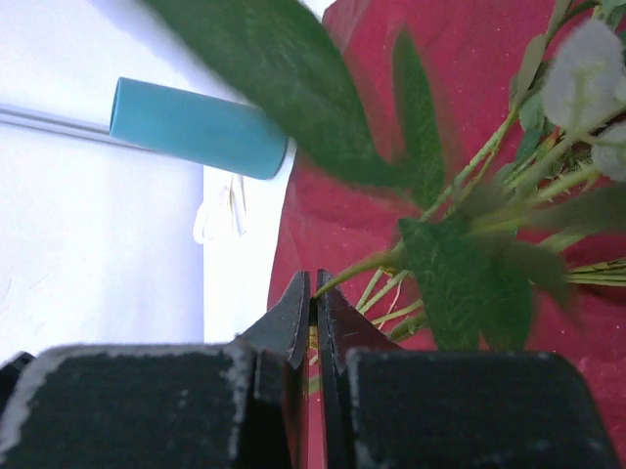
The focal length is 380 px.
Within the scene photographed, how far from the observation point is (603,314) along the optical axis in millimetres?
193

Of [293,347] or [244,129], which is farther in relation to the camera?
[244,129]

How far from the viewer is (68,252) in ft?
2.377

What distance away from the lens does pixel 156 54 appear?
0.629 m

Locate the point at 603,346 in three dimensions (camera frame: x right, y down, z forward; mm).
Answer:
(146, 56, 192)

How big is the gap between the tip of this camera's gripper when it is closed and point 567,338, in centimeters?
15.5

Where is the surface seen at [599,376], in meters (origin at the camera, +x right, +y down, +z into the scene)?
(0.145, 0.072, 0.194)

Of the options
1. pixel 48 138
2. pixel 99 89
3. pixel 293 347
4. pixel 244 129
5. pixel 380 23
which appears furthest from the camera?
pixel 48 138

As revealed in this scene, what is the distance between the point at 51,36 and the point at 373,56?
52.5cm

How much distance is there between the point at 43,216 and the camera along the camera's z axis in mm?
720

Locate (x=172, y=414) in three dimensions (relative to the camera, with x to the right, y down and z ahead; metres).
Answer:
(-0.012, 0.014, 0.031)

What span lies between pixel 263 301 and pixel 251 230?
12.5cm

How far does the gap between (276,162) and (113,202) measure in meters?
0.454

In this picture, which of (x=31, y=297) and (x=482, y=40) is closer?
(x=482, y=40)

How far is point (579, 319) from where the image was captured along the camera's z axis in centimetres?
20.3

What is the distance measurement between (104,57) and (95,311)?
1.489 feet

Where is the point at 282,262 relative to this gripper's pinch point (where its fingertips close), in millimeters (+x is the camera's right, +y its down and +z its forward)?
(-45, 17, 358)

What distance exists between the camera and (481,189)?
0.842ft

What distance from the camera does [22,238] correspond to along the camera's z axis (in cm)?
69.2

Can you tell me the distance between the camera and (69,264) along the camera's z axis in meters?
0.720

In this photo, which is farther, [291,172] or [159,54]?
[159,54]

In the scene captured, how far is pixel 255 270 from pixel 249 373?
1.814 feet

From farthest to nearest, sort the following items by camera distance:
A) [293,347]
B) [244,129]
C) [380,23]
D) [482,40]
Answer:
1. [244,129]
2. [380,23]
3. [482,40]
4. [293,347]

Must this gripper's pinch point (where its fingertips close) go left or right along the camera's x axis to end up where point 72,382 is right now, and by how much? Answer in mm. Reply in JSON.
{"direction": "left", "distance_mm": 20}

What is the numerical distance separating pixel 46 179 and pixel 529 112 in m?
0.837

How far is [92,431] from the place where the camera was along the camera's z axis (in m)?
0.030

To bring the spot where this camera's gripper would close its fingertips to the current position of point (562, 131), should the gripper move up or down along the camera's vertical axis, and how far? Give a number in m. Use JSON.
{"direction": "up", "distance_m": 0.075}
